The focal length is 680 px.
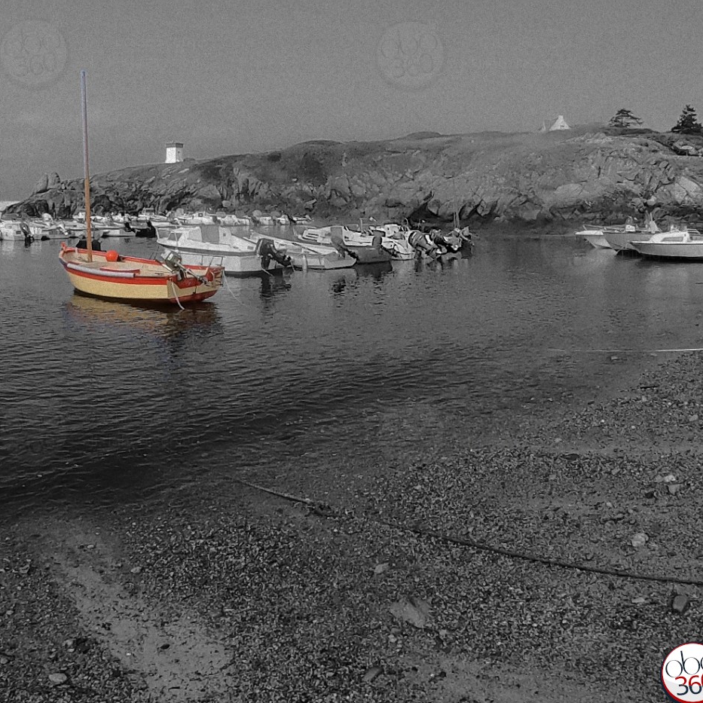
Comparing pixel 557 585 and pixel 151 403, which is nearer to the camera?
pixel 557 585

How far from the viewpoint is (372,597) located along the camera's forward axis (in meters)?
9.00

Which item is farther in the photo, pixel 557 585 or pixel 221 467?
pixel 221 467

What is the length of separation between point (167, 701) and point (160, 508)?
5335mm

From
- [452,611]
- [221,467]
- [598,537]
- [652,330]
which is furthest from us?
[652,330]

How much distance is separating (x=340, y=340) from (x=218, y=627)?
18.6m

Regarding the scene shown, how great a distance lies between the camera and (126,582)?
31.7 ft

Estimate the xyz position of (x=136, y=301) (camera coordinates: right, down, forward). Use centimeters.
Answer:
(-1063, -246, 3348)

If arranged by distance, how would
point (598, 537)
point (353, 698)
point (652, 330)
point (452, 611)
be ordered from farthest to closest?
point (652, 330), point (598, 537), point (452, 611), point (353, 698)

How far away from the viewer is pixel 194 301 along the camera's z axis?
3335 cm

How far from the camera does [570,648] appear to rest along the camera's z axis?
767 centimetres

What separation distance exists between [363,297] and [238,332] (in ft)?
38.8

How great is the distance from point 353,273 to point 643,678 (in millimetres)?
44438

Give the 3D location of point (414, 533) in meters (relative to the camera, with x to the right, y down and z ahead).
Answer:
(1.00, 2.87, 10.74)

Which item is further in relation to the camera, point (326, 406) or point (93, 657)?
point (326, 406)

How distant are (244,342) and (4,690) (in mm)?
19323

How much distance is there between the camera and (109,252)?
3654 cm

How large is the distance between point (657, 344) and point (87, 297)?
28.1 meters

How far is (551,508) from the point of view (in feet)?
37.1

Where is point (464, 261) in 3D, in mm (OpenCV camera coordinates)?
(9898, -7861, 59023)

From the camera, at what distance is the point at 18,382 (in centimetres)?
2050

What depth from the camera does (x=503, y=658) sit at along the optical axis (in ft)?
25.0

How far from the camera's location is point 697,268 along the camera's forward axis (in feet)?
167
